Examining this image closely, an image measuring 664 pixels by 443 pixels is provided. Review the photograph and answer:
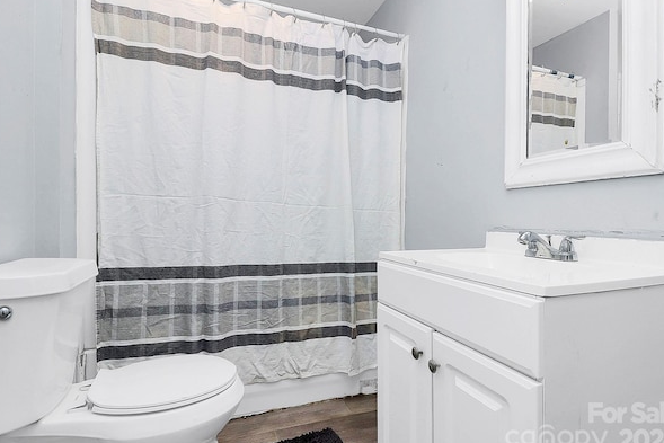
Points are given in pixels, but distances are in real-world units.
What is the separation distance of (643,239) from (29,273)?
159cm

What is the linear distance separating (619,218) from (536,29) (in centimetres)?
70

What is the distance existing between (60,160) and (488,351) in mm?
1641

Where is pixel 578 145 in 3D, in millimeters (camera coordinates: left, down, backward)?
(-755, -231, -1091)

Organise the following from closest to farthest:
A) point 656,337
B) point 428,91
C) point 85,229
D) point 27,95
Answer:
point 656,337 < point 27,95 < point 85,229 < point 428,91

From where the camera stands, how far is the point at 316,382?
1876 mm

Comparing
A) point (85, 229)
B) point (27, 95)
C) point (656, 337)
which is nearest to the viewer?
point (656, 337)

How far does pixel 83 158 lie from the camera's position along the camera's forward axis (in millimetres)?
1512

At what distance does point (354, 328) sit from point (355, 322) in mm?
30

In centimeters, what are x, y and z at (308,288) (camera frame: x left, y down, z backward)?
(12, 34, -184)

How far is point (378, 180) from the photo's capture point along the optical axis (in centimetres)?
199

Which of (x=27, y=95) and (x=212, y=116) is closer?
(x=27, y=95)

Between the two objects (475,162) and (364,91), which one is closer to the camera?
(475,162)

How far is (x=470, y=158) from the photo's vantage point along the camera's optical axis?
5.02 feet

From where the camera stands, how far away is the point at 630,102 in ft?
3.07

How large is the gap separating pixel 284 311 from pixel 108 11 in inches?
59.0

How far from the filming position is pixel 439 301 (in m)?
0.93

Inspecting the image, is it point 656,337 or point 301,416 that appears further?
point 301,416

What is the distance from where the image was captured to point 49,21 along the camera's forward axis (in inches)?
55.3

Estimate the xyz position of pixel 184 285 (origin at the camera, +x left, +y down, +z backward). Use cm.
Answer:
(66, 29, -165)

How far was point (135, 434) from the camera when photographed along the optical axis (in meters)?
1.00

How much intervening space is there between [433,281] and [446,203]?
2.68ft

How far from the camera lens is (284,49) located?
180 centimetres
